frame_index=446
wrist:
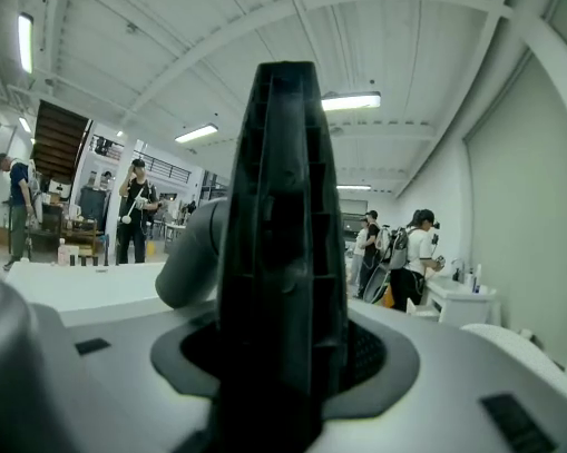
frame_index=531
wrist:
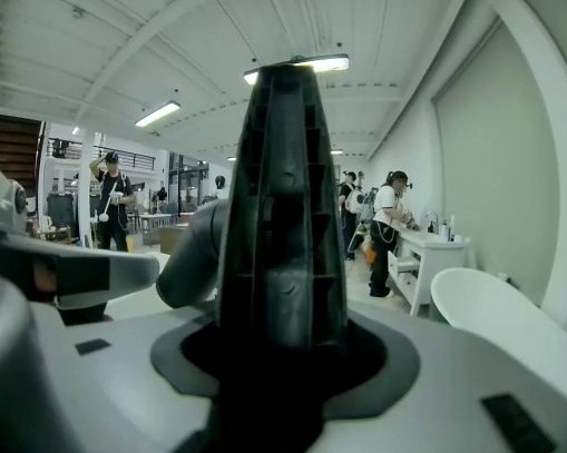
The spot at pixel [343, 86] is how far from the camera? 2.00 m
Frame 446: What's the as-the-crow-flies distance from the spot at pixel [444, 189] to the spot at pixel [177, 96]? 4.41 m
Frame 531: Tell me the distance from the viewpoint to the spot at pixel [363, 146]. 4.10 m
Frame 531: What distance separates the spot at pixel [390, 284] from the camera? 2.04 m
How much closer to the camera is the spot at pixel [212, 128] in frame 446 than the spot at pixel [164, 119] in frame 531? 0.40 m
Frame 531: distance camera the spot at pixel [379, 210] 1.75 m
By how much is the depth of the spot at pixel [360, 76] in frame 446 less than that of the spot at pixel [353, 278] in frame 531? 0.98 m
